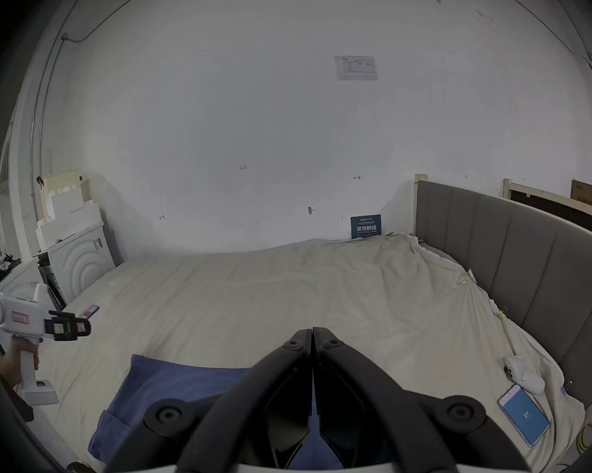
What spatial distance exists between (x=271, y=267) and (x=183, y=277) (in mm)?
444

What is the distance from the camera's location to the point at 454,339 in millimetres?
346

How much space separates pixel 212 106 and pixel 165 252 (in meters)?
1.00

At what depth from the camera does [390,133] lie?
3.115ft

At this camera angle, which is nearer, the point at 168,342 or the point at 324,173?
the point at 168,342

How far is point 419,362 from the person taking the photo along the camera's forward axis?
0.33 meters

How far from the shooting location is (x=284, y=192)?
43.44 inches

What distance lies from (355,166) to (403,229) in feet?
1.56

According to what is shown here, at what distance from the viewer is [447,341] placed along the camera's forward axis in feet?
1.15

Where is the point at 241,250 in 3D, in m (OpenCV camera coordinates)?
(-0.332, 0.084, 1.233)

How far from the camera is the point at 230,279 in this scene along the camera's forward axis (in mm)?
838

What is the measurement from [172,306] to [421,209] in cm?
119.6

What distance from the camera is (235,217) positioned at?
1169mm

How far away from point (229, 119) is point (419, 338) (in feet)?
4.14

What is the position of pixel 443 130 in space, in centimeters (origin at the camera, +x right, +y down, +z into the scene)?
(85.3, -63.9, 89.5)

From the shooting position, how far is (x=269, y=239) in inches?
47.09

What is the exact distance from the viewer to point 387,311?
0.51 m

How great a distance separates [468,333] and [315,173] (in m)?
0.97

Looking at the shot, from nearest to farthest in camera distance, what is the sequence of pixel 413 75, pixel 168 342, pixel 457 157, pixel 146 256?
1. pixel 168 342
2. pixel 413 75
3. pixel 457 157
4. pixel 146 256

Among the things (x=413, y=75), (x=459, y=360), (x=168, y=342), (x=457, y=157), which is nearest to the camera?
(x=459, y=360)

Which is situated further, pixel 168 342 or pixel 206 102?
pixel 206 102

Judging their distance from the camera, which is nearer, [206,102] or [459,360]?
[459,360]

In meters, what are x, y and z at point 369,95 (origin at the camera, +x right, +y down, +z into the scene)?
(0.376, -0.766, 0.890)
